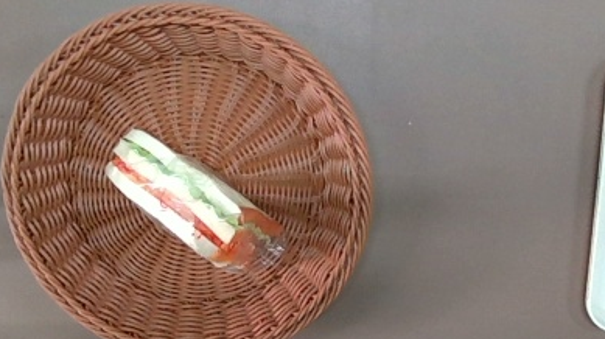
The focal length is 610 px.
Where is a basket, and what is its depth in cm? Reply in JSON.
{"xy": [220, 86], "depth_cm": 50.5}
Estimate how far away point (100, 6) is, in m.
0.50
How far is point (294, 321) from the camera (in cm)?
51.0
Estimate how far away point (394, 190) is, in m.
0.55
